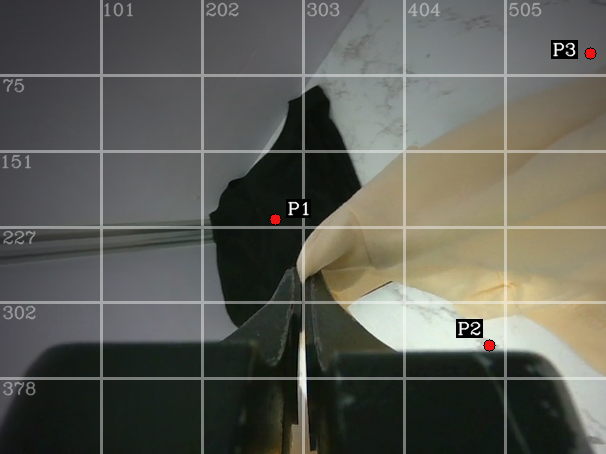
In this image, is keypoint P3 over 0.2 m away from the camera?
yep
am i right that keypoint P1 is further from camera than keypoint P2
yep
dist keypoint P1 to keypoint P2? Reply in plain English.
roughly 0.258 m
